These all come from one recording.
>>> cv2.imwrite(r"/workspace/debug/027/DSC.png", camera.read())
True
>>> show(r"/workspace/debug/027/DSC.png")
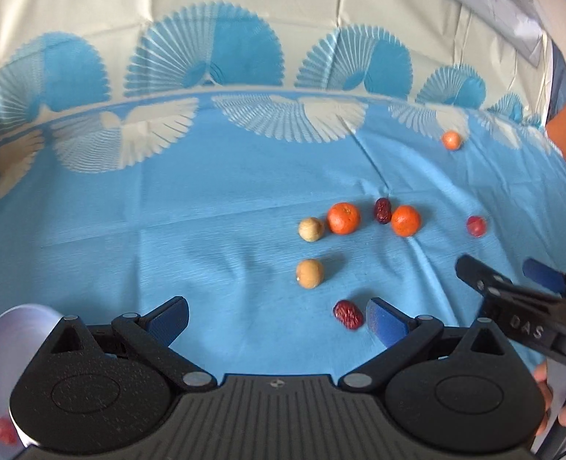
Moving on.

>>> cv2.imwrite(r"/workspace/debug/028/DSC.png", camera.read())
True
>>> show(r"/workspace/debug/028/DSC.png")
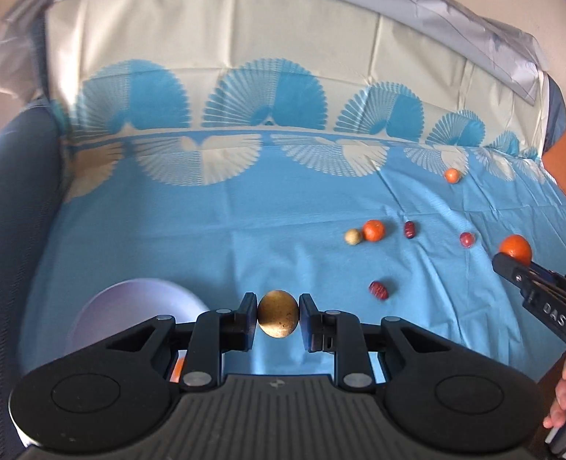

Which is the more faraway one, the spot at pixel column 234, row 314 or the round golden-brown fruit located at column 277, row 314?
round golden-brown fruit located at column 277, row 314

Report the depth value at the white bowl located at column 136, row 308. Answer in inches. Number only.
11.6

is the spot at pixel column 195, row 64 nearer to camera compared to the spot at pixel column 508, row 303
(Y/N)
N

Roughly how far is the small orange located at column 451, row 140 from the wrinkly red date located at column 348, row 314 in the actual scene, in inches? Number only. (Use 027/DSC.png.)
15.4

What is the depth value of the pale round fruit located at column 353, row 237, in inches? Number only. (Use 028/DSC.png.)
16.0

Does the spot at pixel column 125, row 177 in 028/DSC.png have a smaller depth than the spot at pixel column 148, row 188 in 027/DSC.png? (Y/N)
N

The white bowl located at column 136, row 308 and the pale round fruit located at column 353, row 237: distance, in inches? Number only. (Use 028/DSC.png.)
12.6

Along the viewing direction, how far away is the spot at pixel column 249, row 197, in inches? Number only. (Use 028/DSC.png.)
18.0

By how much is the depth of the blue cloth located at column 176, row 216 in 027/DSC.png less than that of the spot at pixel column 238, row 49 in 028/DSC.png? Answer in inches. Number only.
6.1

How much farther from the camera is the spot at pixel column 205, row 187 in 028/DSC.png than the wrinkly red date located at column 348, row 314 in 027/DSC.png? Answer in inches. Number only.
9.1

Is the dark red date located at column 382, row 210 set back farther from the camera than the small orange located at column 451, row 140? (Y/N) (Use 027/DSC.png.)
N

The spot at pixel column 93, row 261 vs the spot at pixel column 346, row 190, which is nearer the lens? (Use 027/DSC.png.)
spot at pixel column 93, row 261

